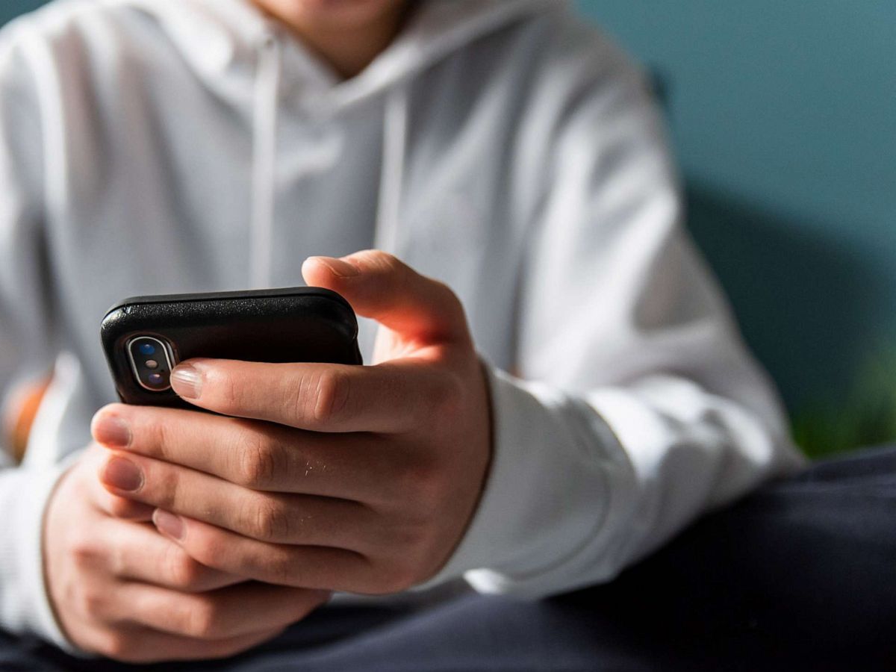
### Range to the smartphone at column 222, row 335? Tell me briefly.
Estimated at 382 millimeters.

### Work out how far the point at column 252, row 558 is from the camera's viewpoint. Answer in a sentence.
That's 413 millimeters.

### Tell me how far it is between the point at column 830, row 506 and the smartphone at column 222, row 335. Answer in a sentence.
The distance is about 254 millimeters.

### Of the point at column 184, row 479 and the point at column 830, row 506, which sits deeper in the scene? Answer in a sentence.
The point at column 830, row 506 is further.

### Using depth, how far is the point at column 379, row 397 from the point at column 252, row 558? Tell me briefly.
Approximately 72 millimeters.

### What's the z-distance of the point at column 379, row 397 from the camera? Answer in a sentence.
It's about 380 millimeters away.

